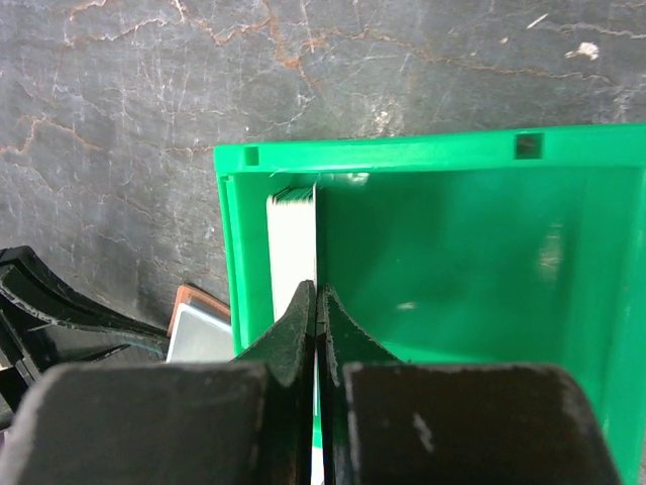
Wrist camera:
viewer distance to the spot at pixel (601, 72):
156 millimeters.
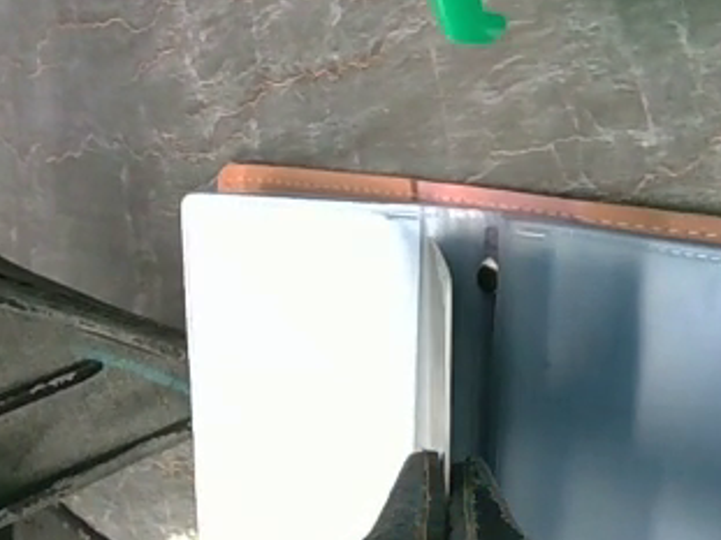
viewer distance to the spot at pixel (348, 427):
187 millimeters.
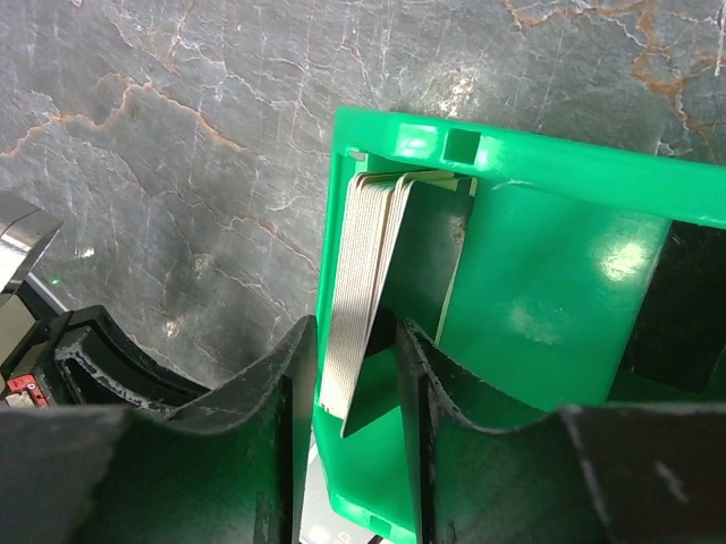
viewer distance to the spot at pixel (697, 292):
148 millimeters.
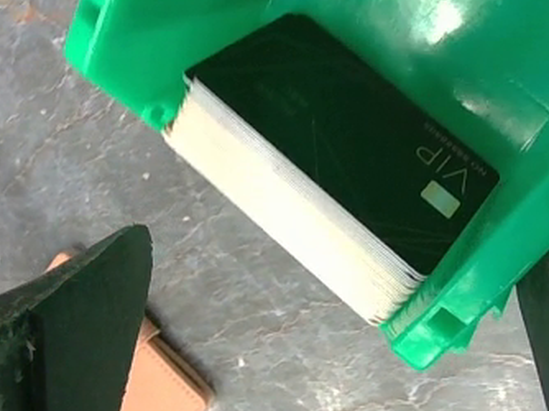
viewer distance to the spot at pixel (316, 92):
192 millimeters.
